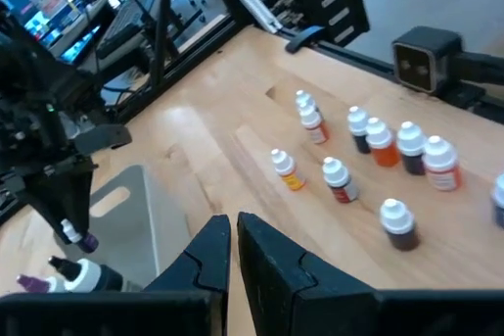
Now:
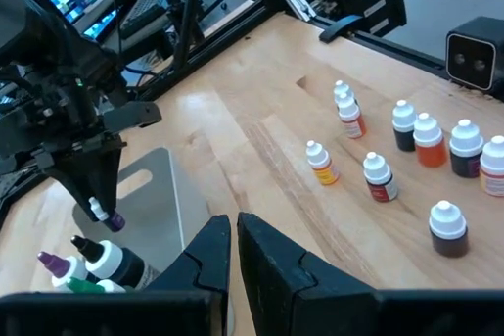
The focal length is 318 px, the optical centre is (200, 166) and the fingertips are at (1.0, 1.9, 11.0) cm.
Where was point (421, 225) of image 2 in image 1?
[379, 222]
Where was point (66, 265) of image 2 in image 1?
[45, 286]
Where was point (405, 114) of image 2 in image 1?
[358, 119]
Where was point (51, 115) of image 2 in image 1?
[23, 138]
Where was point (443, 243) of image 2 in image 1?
[396, 238]
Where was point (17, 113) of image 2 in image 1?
out of view
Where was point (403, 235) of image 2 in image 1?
[364, 233]
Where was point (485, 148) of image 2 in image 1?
[426, 147]
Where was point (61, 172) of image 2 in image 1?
[32, 196]
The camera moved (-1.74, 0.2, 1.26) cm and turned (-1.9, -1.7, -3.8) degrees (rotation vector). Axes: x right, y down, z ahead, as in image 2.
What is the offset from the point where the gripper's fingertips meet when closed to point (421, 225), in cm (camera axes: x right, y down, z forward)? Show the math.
Match in image 1: (379, 222)
Lens distortion: small
Without the rotation = (379, 222) rotated by (1.9, 1.7, 3.8) degrees = (387, 224)
Disparity in x = 387 - 421 = -34 px
Pixels from centre = 387 - 200 = 187 px
Depth = (focal length * move right - pixels from centre * move ahead) / disparity = (318 * (-1.74) - 187 * 1.26) / (-34) = (-553.32 - 235.62) / (-34) = -788.94 / (-34) = 23.2 cm
Right of the camera ~ 16.4 cm
Down from the camera ~ 4.4 cm
From the fingertips = (right, down, depth) - fingertips = (16.4, 4.4, 23.2) - (1.0, 1.9, 11.0) = (15.4, 2.5, 12.2) cm
Would the fingertips close on that exact spot? no
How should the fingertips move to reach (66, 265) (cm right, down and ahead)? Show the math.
Match in image 1: (45, 286)
Lens distortion: small
Without the rotation = (45, 286) rotated by (1.9, 1.7, 3.8) degrees = (51, 263)
Disparity in x = 51 - 66 = -15 px
Pixels from centre = 51 - 200 = -149 px
Depth = (focal length * move right - pixels from centre * move ahead) / disparity = (318 * (-1.74) - (-149) * 1.26) / (-15) = (-553.32 - (-187.74)) / (-15) = -365.58 / (-15) = 24.4 cm
Right of the camera = (x - centre x) * depth / focal length = (66 - 200) * 24.4 / 318 = -10.3 cm
Down from the camera = (y - centre y) * depth / focal length = (265 - 166) * 24.4 / 318 = 7.6 cm
From the fingertips = (right, down, depth) - fingertips = (-10.3, 7.6, 24.4) - (1.0, 1.9, 11.0) = (-11.3, 5.7, 13.4) cm
Would the fingertips close on that exact spot? no
